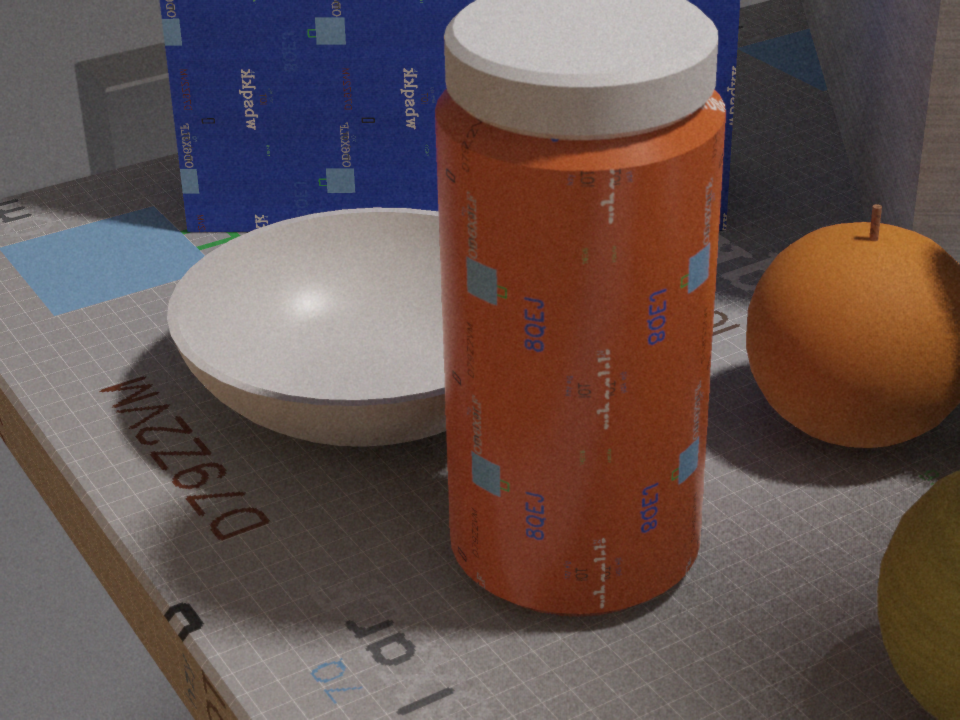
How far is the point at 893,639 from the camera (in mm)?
392

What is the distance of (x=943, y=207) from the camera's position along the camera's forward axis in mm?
537

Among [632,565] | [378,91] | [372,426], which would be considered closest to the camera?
[632,565]

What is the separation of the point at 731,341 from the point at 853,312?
0.090 m

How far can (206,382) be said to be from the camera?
49.1 centimetres

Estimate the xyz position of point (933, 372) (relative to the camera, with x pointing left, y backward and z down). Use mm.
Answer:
(-122, -472, 3)

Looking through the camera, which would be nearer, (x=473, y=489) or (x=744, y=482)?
(x=473, y=489)

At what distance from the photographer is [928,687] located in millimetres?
385

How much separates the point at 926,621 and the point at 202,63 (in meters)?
0.327

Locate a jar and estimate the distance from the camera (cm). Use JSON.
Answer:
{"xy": [578, 294], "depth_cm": 38.9}

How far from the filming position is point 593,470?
414 mm

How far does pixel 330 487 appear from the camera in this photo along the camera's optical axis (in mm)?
495

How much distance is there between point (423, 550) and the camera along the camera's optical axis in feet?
1.540

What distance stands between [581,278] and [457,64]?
0.054 m

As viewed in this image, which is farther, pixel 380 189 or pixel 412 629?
pixel 380 189

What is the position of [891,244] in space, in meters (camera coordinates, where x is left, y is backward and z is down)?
(-0.113, -0.482, -0.032)

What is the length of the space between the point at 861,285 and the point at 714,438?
2.67 inches

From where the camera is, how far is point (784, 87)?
0.729 metres
